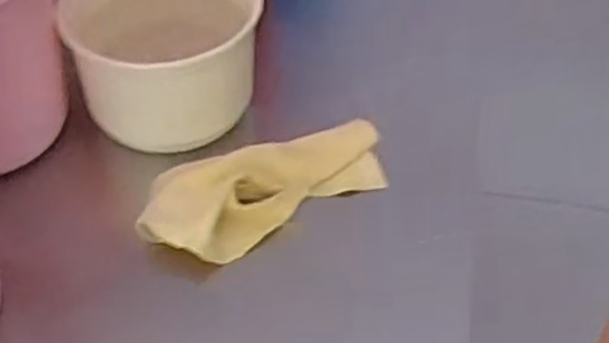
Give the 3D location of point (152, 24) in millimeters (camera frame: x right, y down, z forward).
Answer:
(-173, -163, 903)

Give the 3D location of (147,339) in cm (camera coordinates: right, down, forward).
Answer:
(-17.5, 18.7, 86.0)

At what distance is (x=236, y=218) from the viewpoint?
77.3cm

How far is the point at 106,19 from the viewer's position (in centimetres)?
88.3

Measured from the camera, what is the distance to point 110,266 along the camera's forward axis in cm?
83.6

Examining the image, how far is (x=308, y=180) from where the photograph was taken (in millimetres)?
820

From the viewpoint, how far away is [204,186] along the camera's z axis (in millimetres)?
776

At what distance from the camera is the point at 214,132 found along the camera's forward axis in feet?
2.85

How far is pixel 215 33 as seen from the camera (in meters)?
0.93

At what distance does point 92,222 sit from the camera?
842 millimetres

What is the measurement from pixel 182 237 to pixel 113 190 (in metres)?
0.15

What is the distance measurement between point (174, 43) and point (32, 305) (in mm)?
344

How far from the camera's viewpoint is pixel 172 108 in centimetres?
81.3

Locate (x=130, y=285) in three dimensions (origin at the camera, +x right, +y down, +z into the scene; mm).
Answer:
(-191, 125, 851)
